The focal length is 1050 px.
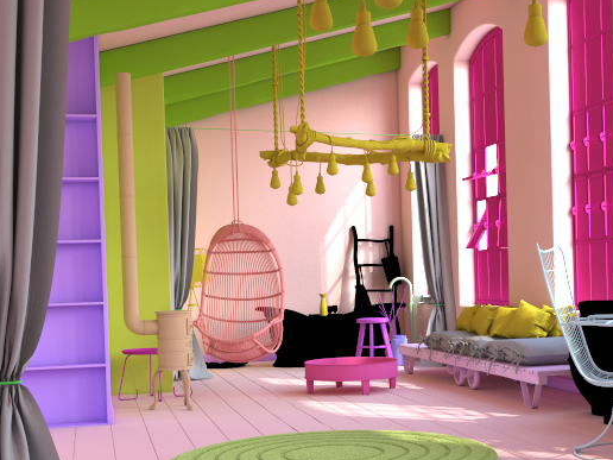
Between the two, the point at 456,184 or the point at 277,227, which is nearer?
the point at 456,184

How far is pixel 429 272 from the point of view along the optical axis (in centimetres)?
1241

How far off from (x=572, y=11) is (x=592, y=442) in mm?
4905

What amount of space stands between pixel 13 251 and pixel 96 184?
4.83 metres

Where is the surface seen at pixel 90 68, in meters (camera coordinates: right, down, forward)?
(-1.65, -1.24, 8.41)

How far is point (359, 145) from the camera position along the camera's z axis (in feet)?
30.3

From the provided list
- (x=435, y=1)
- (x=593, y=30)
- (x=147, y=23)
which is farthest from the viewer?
(x=435, y=1)

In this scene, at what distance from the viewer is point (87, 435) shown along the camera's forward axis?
754 centimetres

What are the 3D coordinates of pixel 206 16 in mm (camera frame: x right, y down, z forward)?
(-837, -1799, 9155)

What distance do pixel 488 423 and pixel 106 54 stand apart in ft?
15.3

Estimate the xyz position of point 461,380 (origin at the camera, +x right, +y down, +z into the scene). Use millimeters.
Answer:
(1468, 1428, 9844)

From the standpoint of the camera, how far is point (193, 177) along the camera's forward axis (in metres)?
11.9

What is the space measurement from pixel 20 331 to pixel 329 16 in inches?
75.5

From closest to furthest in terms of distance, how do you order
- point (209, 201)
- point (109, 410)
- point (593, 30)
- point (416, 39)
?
1. point (416, 39)
2. point (109, 410)
3. point (593, 30)
4. point (209, 201)

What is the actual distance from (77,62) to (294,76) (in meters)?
5.77

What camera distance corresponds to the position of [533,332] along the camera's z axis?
9.06m

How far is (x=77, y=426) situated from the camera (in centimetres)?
802

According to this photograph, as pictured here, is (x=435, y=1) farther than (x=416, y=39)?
Yes

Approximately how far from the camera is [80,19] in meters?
7.39

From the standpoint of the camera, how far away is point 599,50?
357 inches

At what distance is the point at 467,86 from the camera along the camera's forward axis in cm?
1217

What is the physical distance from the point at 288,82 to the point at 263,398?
18.4 ft

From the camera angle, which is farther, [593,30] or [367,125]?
[367,125]
